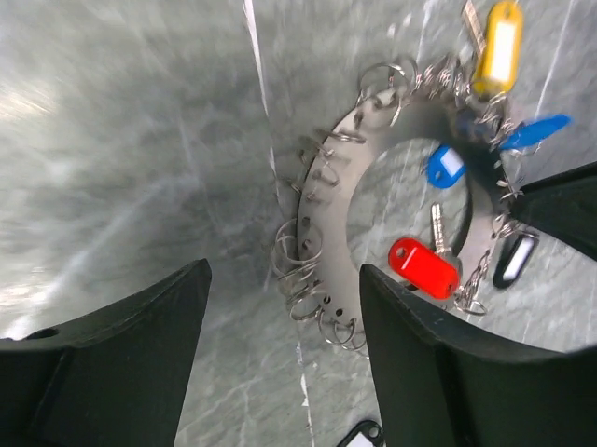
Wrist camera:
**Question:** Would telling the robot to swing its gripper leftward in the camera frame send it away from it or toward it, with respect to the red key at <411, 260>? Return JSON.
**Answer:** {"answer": "away from it"}

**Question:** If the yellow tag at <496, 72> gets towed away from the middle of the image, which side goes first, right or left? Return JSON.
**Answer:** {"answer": "right"}

